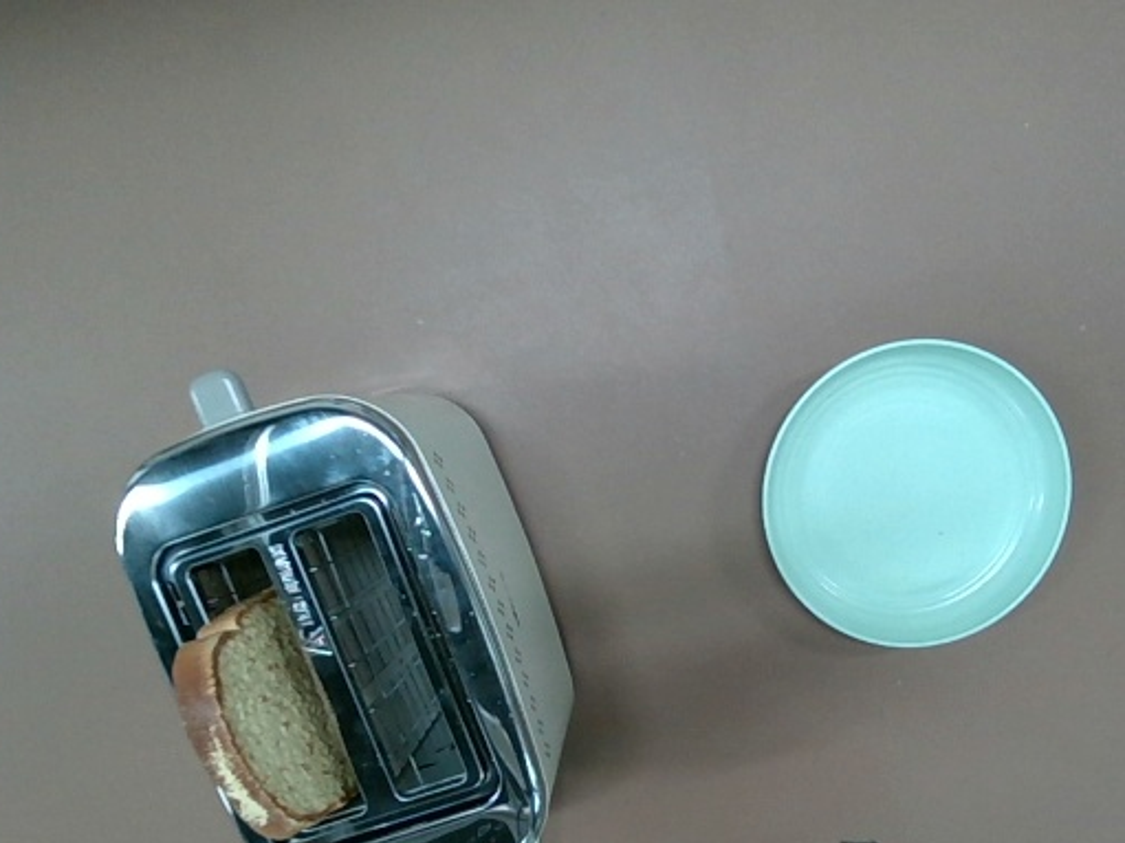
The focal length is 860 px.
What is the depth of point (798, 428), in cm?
54.7
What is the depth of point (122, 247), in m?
0.538
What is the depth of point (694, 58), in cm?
51.8
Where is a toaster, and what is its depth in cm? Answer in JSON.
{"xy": [364, 507], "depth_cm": 38.4}
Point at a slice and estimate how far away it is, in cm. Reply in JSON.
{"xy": [256, 714], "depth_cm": 37.6}
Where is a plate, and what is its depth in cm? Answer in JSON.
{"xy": [916, 478], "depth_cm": 55.9}
